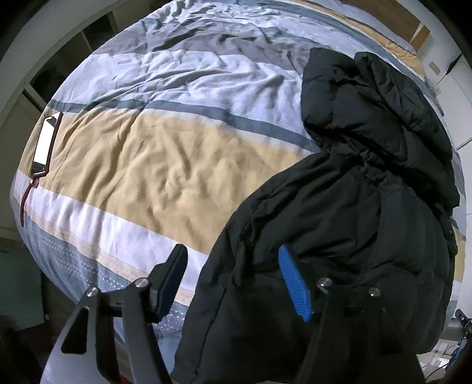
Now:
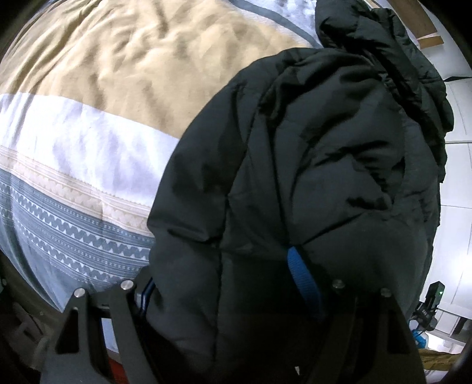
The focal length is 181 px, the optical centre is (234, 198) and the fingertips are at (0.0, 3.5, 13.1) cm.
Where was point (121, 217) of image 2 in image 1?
[180, 299]
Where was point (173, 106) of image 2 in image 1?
[205, 235]
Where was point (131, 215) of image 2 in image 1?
[185, 296]
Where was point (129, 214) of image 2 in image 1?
[185, 295]
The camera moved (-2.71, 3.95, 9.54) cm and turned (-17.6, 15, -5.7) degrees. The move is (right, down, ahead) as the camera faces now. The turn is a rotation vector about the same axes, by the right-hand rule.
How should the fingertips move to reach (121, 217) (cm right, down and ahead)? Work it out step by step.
Same point in image 1: (180, 299)
Lens distortion: too large to triangulate
Estimated depth ≈ 24.4 cm
Right of the camera ≈ -17.8 cm
Down from the camera ≈ 3.0 cm
Offset = (right, down, depth) - fingertips = (-17.8, 3.0, 24.4) - (0.0, 3.5, 13.1) = (-17.8, -0.5, 11.3) cm
Between the fingers? no
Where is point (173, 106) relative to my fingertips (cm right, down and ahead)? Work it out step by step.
Same point in image 1: (205, 235)
Lens distortion: too large to triangulate
Estimated depth ≈ 27.2 cm
Right of the camera ≈ -10.7 cm
Down from the camera ≈ -15.9 cm
Offset = (right, down, depth) - fingertips = (-10.7, -15.9, 27.2) - (0.0, 3.5, 13.1) = (-10.7, -19.4, 14.1) cm
Between the fingers? no
